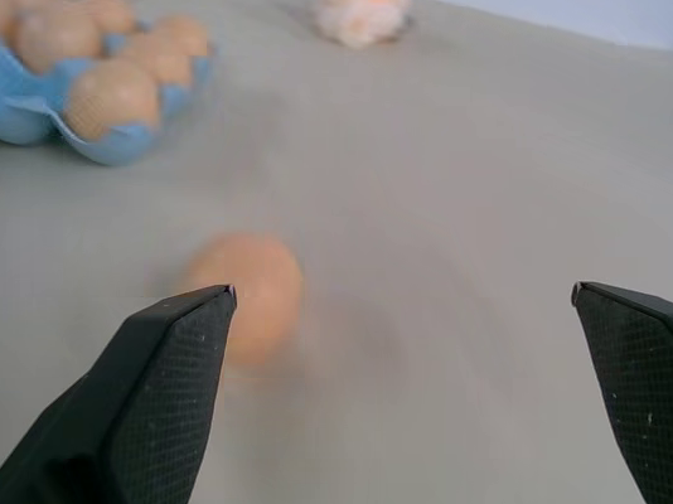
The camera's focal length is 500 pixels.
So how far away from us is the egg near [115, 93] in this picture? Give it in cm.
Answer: About 24.3 centimetres from the camera.
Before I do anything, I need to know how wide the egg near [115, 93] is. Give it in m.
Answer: It's about 0.042 metres across.
